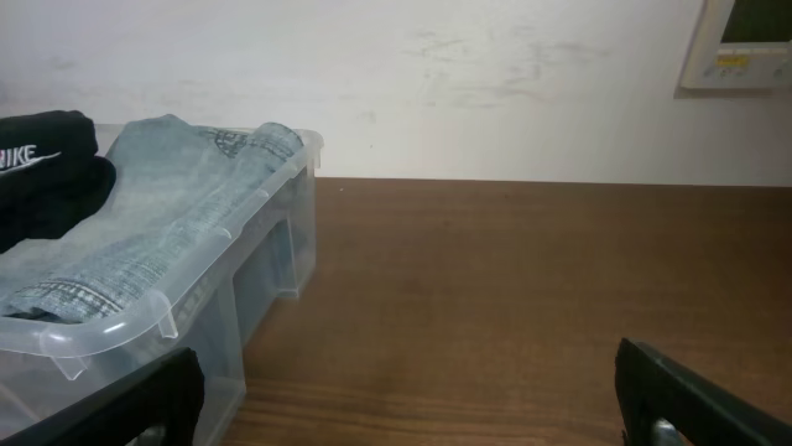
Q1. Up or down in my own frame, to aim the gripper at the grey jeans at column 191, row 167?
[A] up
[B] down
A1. [B]

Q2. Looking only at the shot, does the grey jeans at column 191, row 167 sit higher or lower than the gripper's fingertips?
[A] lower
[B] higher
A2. [B]

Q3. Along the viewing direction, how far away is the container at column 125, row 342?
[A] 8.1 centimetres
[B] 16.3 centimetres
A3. [B]

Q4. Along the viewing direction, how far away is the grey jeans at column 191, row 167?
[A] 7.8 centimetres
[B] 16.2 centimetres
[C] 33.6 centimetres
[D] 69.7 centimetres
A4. [C]

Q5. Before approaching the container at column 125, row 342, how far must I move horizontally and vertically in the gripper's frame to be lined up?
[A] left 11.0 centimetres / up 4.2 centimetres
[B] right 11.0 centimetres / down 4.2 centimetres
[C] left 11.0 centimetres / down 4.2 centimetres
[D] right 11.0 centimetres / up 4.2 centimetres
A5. [C]

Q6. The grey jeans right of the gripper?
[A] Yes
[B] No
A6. [B]

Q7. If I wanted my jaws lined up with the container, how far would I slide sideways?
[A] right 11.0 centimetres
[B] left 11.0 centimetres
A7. [B]

